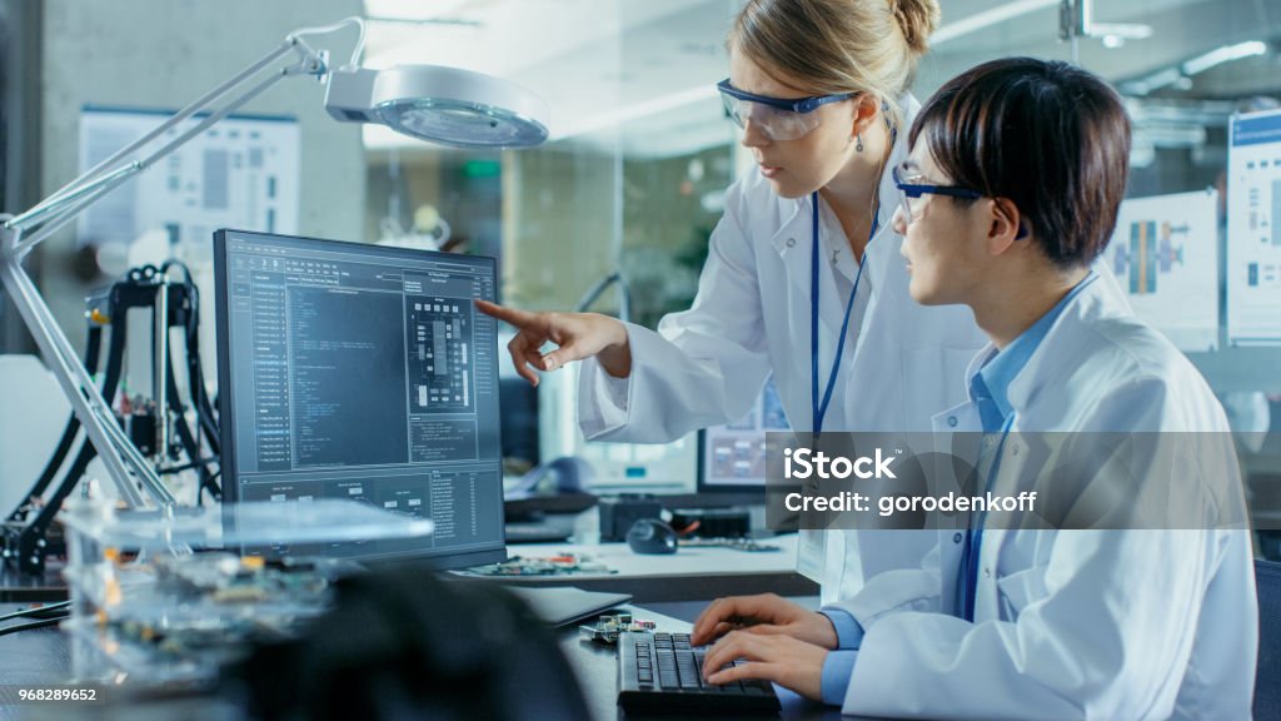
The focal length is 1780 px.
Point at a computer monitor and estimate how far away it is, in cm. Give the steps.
Pixel: (363, 387)
Endpoints: (227, 229), (501, 558)
Size in the image = √((501 − 227)² + (558 − 229)²) = 428 px
Real size ≈ 55.5 cm
Depth = focal length × real size ÷ size in the image = 1780 × 55.5 ÷ 428 = 230.8 cm
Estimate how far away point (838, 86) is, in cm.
250.2
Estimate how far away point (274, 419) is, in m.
2.213
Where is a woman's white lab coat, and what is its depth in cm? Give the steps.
Pixel: (779, 344)
Endpoints: (629, 328), (963, 378)
Size in the image = √((963 − 629)² + (378 − 328)²) = 338 px
Real size ≈ 52.0 cm
Depth = focal length × real size ÷ size in the image = 1780 × 52.0 ÷ 338 = 273.8 cm
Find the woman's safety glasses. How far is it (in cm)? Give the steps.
Pixel: (776, 110)
Endpoints: (726, 107), (857, 94)
Size in the image = √((857 − 726)² + (107 − 94)²) = 132 px
Real size ≈ 18.7 cm
Depth = focal length × real size ÷ size in the image = 1780 × 18.7 ÷ 132 = 252.2 cm
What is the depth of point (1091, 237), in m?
2.074
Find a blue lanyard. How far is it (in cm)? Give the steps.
Pixel: (815, 319)
Endpoints: (815, 434), (817, 192)
Size in the image = √((817 − 815)² + (434 − 192)²) = 242 px
Real size ≈ 37.2 cm
Depth = focal length × real size ÷ size in the image = 1780 × 37.2 ÷ 242 = 273.6 cm
